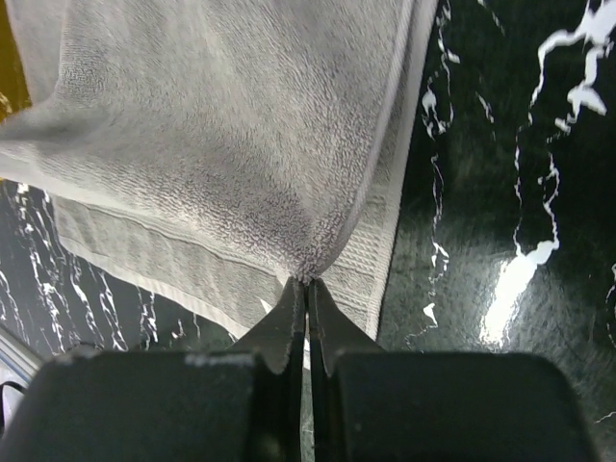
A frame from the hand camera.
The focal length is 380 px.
Where along the depth axis is the point at (15, 237), counting from the camera? I need it in centimeters.
=> Maybe 46.6 cm.
What distance is there between the point at (390, 347) and the point at (4, 236)? I need it in centimeters.
=> Looks like 52.4 cm.
Checking: how far is the point at (15, 237) from the point at (126, 304)? I need it in centimeters.
=> It's about 22.1 cm.
How far off is the point at (126, 304) from whoever took this picture? I need it in centimeters.
=> Roughly 36.9 cm from the viewpoint.
Would the point at (194, 111) be more than 10 cm from the camera in this shot? Answer yes or no.
=> Yes
